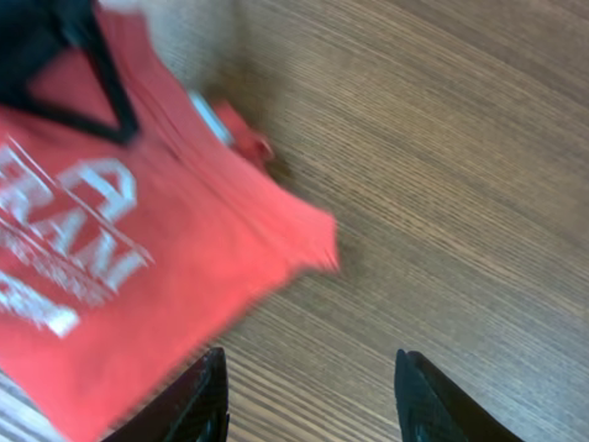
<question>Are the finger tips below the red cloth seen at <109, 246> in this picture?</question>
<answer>yes</answer>
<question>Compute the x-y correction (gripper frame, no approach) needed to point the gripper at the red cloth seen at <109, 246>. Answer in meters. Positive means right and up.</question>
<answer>(-0.135, -0.048)</answer>
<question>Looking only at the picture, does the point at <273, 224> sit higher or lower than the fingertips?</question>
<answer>higher</answer>
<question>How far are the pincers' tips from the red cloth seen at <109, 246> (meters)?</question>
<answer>0.208</answer>
